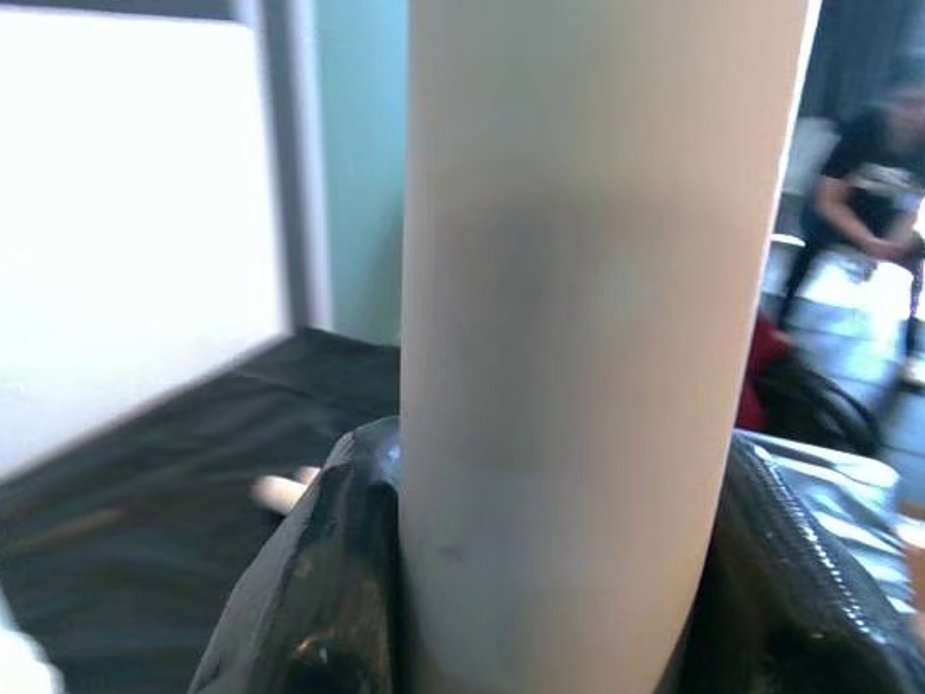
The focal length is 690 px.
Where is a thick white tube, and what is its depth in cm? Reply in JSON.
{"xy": [598, 138], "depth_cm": 5.2}
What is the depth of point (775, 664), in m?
0.058
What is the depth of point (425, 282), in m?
0.060
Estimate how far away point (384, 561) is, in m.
0.064
